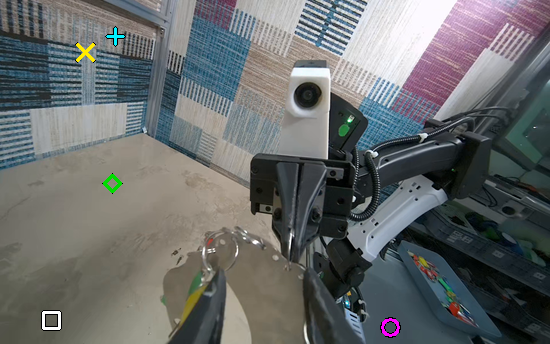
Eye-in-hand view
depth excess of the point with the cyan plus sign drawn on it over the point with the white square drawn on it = 27.8 centimeters.
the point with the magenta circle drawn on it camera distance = 48.1 centimeters.
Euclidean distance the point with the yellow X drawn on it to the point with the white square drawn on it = 54.5 centimeters.
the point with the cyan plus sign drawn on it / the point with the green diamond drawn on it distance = 38.4 centimeters.
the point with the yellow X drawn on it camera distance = 48.9 centimeters.
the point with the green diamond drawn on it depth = 49.4 centimeters.
